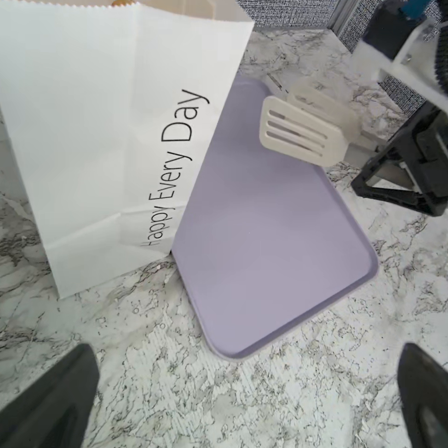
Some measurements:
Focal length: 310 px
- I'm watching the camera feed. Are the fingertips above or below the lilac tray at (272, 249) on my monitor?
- below
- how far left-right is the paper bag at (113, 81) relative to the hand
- 6 centimeters to the left
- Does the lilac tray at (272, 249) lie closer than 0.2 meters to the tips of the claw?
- no
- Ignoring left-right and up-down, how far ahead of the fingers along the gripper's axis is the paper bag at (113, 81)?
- 9 centimeters
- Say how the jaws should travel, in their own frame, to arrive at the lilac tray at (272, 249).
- 4 centimeters to the right, 16 centimeters down, 26 centimeters forward
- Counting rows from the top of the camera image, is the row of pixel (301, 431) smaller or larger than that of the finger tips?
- larger
